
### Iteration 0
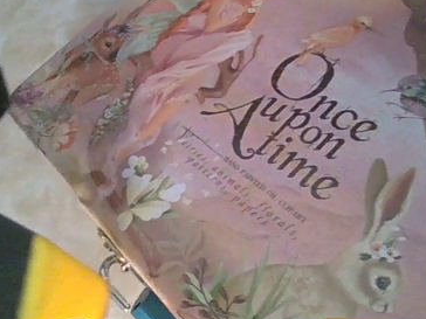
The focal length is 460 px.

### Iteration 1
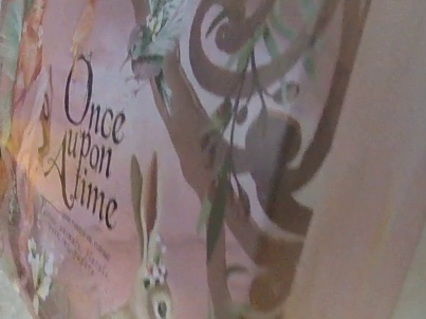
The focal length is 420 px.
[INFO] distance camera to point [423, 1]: 106 mm
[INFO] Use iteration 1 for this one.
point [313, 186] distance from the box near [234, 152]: 19 mm
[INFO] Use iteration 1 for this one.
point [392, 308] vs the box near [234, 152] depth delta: 54 mm
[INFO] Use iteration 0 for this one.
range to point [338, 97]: 192 mm
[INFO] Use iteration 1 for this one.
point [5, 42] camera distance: 242 mm
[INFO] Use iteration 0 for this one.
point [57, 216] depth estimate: 319 mm
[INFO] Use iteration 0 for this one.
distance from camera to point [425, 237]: 152 mm
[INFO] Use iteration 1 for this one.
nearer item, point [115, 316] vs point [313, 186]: point [313, 186]
